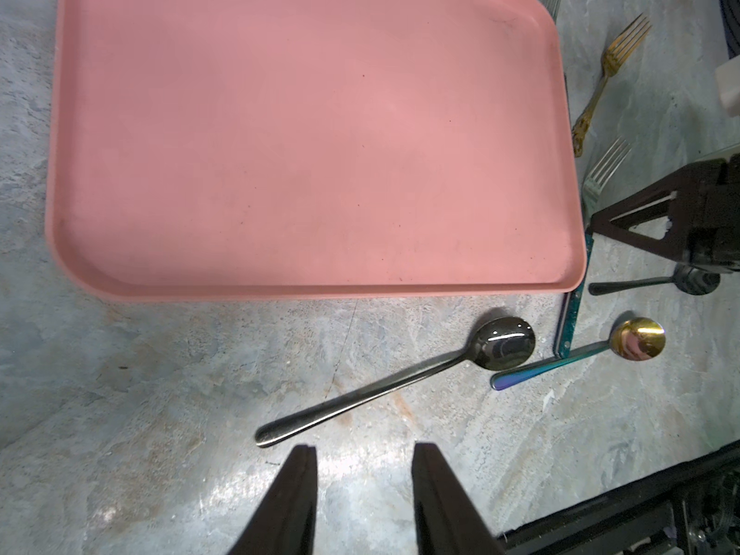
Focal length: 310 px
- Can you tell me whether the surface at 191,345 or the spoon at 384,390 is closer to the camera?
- The surface at 191,345
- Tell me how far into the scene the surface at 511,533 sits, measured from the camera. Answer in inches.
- 9.1 in
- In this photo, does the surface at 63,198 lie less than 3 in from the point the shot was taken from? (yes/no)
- No
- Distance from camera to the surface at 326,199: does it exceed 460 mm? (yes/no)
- No
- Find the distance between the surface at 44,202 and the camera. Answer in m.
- 0.148 m
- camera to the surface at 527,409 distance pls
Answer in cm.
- 25.5 cm
